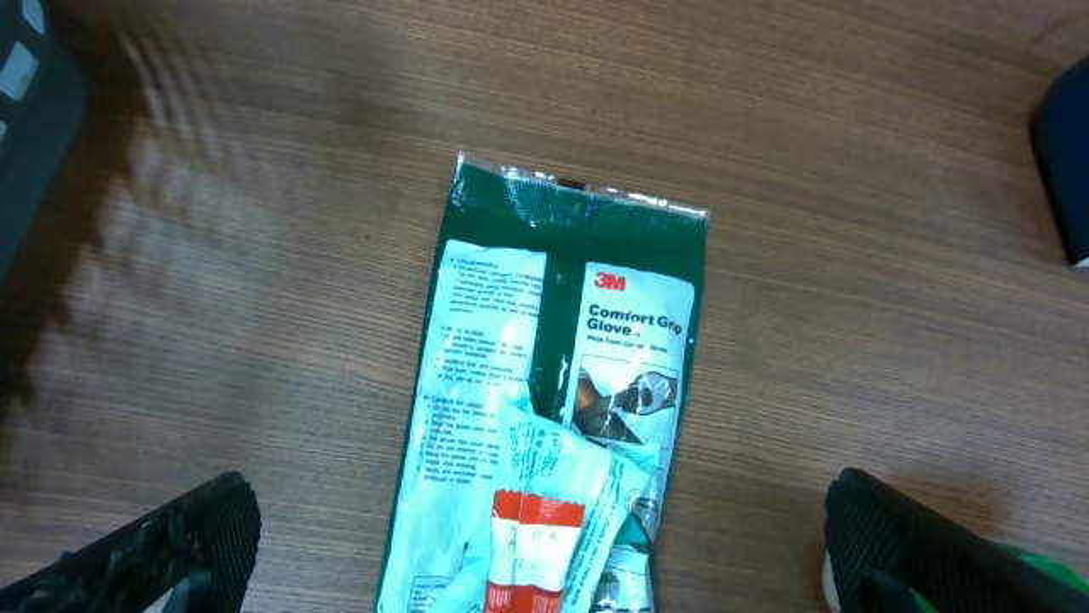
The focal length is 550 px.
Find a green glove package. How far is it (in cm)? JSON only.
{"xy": [557, 355], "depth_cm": 26.7}
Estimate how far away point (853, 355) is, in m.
0.305
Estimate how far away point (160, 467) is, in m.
0.247
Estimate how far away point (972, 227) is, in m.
0.330
